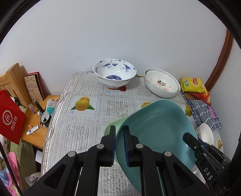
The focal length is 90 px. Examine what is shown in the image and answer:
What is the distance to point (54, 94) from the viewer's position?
56.4 cm

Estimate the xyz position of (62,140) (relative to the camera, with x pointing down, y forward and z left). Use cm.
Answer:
(11.0, 23.1, 17.2)

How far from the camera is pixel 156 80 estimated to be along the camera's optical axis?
18.40 inches

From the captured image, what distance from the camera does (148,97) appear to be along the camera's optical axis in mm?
394

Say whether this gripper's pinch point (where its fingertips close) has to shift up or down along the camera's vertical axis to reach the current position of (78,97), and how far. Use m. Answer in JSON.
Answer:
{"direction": "up", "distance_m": 0.063}

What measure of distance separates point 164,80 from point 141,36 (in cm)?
26.9

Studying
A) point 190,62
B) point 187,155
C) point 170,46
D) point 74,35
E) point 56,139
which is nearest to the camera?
point 187,155

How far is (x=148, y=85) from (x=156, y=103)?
252 millimetres

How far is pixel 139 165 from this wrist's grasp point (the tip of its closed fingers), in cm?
6.8

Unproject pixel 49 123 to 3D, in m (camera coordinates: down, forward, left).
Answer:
(0.065, 0.258, 0.246)

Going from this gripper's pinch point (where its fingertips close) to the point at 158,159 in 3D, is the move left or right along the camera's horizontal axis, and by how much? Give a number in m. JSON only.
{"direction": "right", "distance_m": 0.034}

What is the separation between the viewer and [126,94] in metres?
0.385

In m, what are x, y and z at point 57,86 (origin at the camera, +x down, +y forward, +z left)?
(-0.121, 0.522, 0.421)

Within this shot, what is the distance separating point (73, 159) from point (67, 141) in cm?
22.0

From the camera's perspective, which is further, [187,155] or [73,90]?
[73,90]

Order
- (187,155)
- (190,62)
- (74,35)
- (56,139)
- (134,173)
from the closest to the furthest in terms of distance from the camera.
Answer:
1. (134,173)
2. (187,155)
3. (56,139)
4. (74,35)
5. (190,62)

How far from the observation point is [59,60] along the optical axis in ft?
1.289

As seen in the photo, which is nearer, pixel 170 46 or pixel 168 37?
pixel 168 37

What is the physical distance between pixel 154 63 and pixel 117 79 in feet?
0.755

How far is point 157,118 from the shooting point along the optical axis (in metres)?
0.157

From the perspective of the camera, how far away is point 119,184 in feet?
0.584

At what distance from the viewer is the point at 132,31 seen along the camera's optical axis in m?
0.318

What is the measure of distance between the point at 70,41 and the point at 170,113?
49.8cm

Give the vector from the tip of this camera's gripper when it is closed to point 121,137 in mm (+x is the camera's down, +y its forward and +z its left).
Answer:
(11, -6, -3)

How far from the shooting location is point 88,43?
0.351 metres

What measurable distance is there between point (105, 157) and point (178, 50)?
1.865 feet
